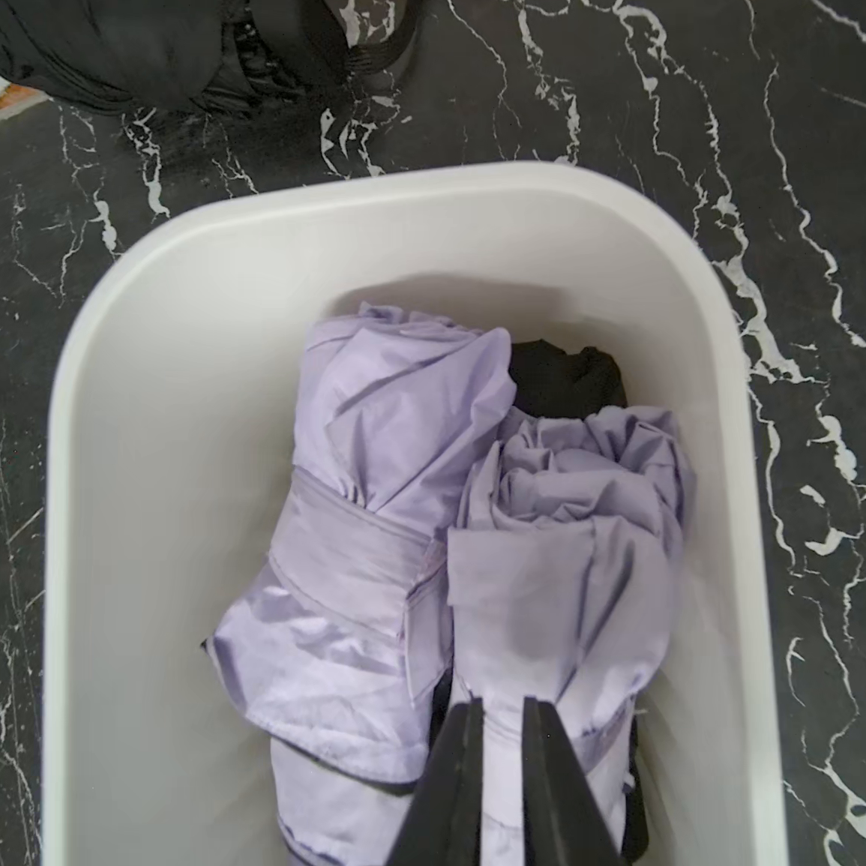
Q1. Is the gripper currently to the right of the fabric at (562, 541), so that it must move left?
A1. No

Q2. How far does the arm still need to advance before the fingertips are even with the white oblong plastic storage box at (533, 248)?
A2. 7.9 centimeters

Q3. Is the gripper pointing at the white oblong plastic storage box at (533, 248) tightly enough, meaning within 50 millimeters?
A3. No

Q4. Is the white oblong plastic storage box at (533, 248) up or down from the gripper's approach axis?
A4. Up

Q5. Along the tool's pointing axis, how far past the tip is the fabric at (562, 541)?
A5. 3.3 centimeters

